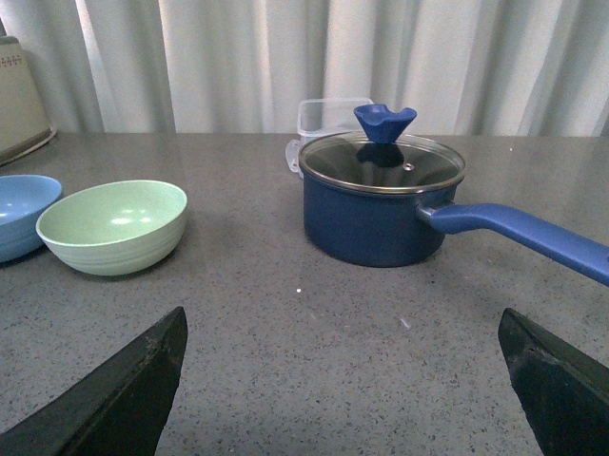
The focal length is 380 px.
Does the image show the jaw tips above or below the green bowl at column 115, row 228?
below
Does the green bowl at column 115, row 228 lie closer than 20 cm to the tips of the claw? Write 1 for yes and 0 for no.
0
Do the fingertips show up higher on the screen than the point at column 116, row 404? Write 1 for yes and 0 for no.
1
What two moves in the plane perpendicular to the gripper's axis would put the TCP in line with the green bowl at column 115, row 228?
22.0 cm left and 13.7 cm down
